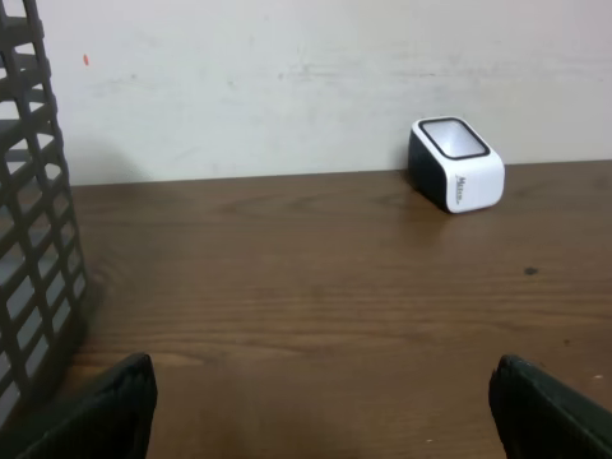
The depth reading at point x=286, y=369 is 309 millimetres.
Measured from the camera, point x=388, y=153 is 630 millimetres away.
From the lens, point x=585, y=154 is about 664 millimetres away.
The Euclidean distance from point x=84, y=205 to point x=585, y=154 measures 766 millimetres.
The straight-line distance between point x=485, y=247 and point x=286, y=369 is 264 millimetres.
